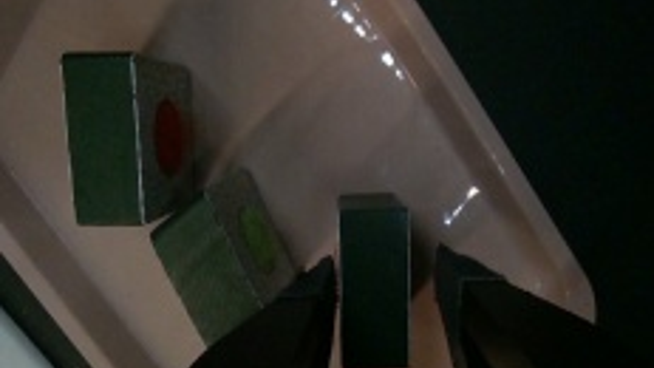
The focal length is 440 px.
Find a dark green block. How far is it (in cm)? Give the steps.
Pixel: (377, 321)
Opposite edges: (341, 281), (409, 281)
Apparent span = 409 - 341 = 68 px
Physical span ~ 2.0 cm
Depth = focal length * physical span / apparent span = 440 * 2.0 / 68 = 12.9 cm
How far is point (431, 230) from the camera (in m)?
0.17
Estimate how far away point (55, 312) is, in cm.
15.9
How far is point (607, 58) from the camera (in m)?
0.16
